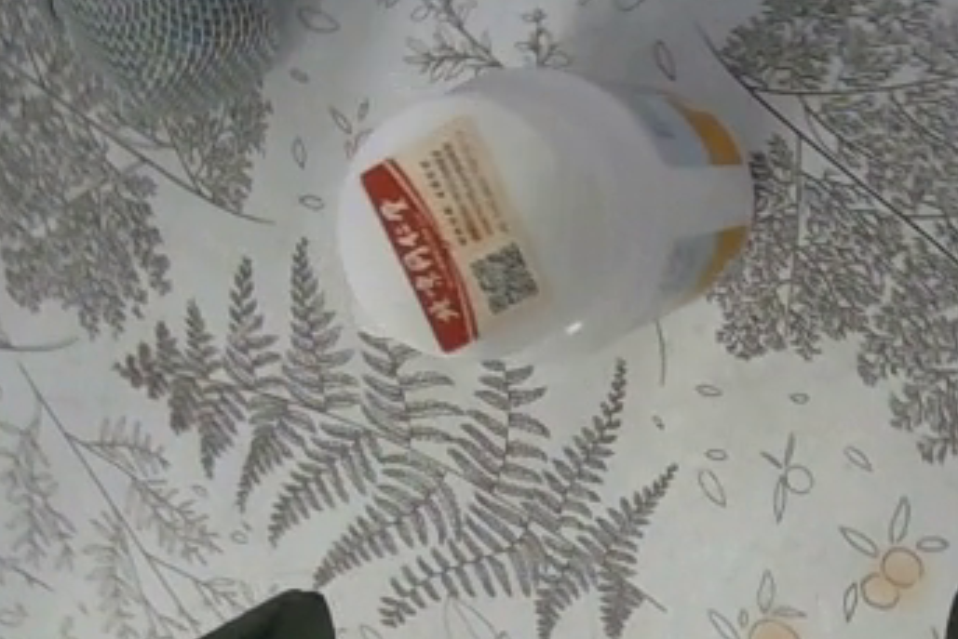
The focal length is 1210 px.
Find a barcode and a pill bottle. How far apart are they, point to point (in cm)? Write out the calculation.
Barcode: pixel (506, 280), depth ~ 18.1 cm
Pill bottle: pixel (548, 205), depth ~ 18.0 cm
Difference across the image ~ 1.3 cm
Depth difference = 18.1 - 18.0 = 0.1 cm
Distance = sqrt(difference across the image**2 + depth difference**2) = sqrt(1.3**2 + 0.1**2) = 1.3 cm
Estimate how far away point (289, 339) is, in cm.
31.4
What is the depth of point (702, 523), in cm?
29.5
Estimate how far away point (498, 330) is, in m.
0.184
